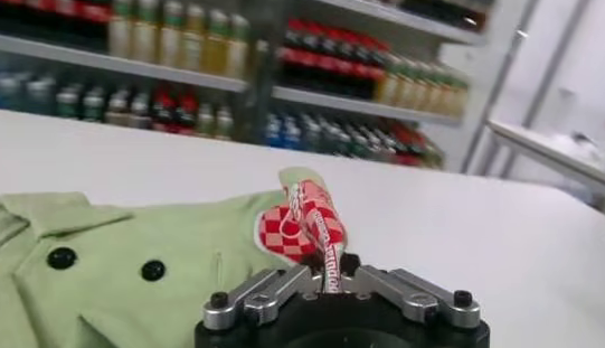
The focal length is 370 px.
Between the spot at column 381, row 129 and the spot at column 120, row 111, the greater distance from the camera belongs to the spot at column 381, row 129.
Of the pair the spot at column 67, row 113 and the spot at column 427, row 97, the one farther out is the spot at column 427, row 97.
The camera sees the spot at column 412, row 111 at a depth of 139 centimeters.
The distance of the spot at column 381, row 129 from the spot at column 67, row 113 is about 115 centimeters.
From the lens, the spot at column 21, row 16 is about 104 centimeters away.
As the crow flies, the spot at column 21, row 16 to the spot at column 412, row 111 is 129 centimeters.
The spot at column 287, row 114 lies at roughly 143 centimeters from the camera.
